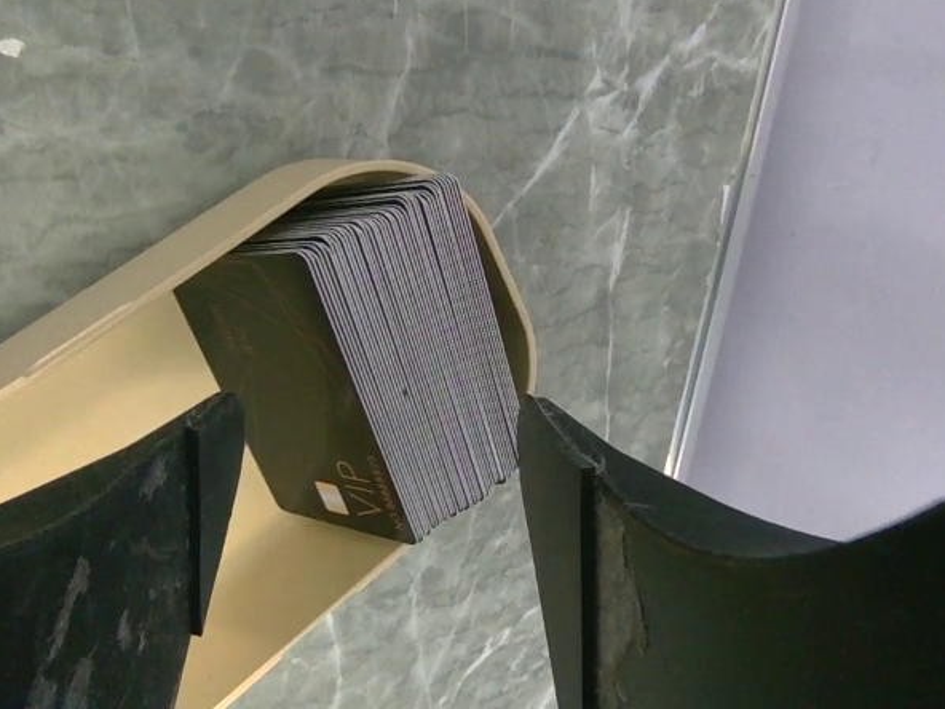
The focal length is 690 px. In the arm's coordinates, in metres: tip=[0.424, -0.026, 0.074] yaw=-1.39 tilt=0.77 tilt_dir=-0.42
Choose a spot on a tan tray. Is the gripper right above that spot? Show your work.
Tan tray: at (75, 388)
Going straight down, the gripper lands at: (349, 387)
Error right in the picture ≈ -0.056 m
Error up in the picture ≈ -0.006 m
Picture right, in the arm's axes = (cos(yaw), sin(yaw)) = (cos(-1.39), sin(-1.39)) = (0.180, -0.984)
Picture up, in the arm's axes = (-sin(yaw), cos(yaw)) = (0.984, 0.180)
Move = error right × picture right + error up × picture up = -0.056 × (0.180, -0.984) + (-0.006) × (0.984, 0.180) = (-0.016, 0.054) m
Target = tip + move = (0.424, -0.026) + (-0.016, 0.054) = (0.408, 0.028) m
Length of the move = √((-0.016)² + 0.054²) = 0.056 m
Lined up (within 0.02 m)? 0.056 ≥ 0.02, so no
